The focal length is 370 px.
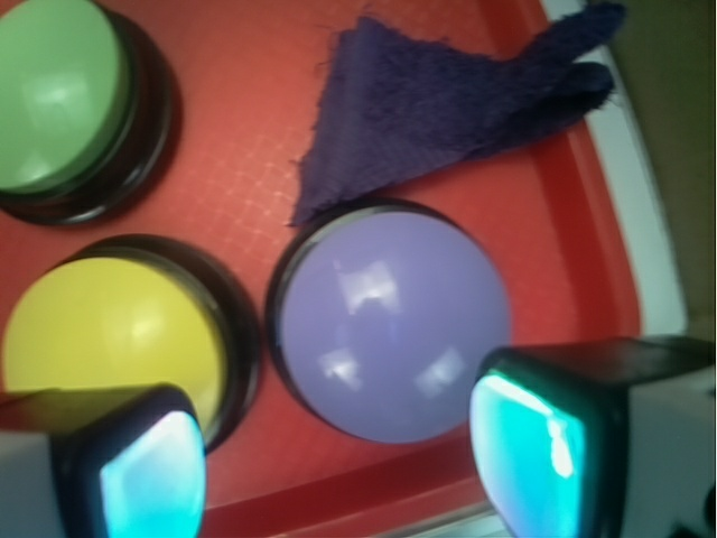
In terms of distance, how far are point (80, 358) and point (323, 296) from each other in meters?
0.07

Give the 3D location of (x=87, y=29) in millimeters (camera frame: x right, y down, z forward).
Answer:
(-78, -76, 104)

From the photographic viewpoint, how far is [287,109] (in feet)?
0.46

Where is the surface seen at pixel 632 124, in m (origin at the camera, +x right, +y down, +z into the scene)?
(0.132, -0.067, 0.155)

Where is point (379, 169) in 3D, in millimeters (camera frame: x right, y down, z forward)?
(13, -35, 123)

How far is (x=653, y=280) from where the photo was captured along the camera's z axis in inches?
6.13

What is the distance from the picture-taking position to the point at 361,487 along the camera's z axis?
0.14m

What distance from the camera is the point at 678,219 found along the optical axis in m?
0.15

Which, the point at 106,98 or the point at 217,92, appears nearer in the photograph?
the point at 106,98

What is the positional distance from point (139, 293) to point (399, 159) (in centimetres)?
9.1

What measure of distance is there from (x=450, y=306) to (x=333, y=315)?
3.5cm

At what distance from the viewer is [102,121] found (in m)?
0.10

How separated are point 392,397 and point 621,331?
9.4 centimetres

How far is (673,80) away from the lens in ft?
0.43

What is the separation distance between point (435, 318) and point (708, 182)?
13.3 cm

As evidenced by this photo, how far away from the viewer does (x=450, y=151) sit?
12.5 centimetres

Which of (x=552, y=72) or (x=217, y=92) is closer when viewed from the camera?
(x=552, y=72)

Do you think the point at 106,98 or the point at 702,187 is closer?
the point at 106,98

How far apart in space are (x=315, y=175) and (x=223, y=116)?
4.6 centimetres

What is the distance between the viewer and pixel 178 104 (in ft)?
0.45

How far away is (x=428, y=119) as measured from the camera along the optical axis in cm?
12.7
